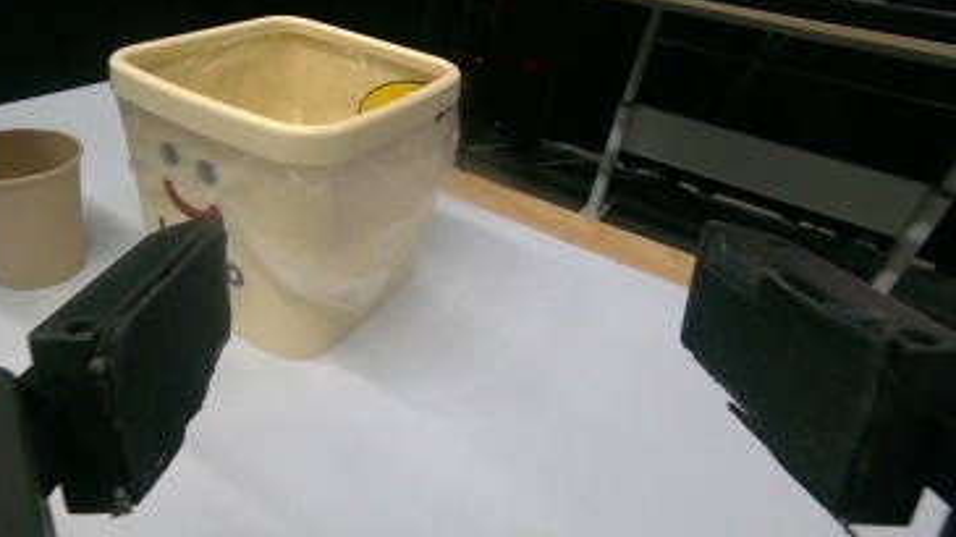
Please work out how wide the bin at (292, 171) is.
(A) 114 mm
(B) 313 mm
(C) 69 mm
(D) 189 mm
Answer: D
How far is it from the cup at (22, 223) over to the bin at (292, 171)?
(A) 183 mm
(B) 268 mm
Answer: A
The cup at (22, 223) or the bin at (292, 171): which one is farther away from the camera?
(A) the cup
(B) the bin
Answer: A
